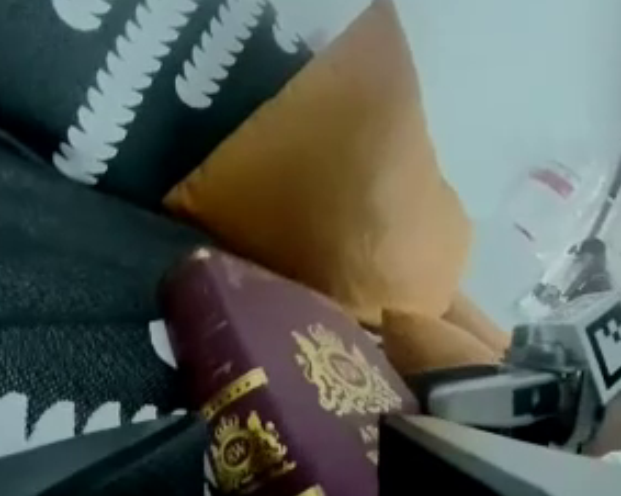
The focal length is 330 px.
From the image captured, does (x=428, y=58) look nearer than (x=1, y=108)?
No

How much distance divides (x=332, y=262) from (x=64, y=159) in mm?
308

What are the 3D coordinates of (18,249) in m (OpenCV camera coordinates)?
(-0.157, -0.001, 0.141)

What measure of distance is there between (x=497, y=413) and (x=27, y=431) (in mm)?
254

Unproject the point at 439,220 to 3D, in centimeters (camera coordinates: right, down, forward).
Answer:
(22.4, -4.8, 55.6)

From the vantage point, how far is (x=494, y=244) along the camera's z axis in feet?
3.673

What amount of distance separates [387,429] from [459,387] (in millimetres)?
147

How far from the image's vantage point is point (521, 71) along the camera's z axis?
2.808 feet

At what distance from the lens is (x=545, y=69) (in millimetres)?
924

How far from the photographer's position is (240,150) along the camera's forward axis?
0.333m

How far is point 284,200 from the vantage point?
0.360 metres

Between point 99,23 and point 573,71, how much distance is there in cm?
158.2

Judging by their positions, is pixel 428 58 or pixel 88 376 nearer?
pixel 88 376

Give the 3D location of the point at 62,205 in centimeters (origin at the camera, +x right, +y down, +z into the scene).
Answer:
(-18.5, -3.4, 21.1)

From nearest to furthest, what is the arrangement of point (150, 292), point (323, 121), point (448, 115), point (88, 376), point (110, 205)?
point (88, 376) < point (150, 292) < point (110, 205) < point (323, 121) < point (448, 115)

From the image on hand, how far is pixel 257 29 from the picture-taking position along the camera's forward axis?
1.090 feet

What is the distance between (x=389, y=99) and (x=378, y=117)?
3.3 cm

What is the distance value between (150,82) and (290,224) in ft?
0.681

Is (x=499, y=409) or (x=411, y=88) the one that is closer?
(x=499, y=409)

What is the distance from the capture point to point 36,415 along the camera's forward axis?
0.089m

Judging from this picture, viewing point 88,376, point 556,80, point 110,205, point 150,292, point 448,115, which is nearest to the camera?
point 88,376

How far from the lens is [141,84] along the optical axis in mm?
267

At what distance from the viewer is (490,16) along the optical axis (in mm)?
675
